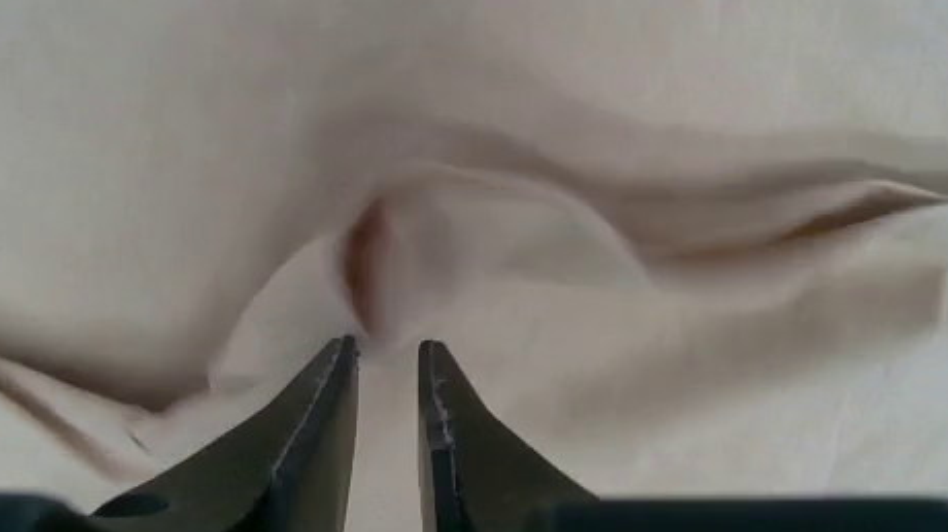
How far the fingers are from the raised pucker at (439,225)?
5.2 cm.
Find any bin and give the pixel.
Not in the image.
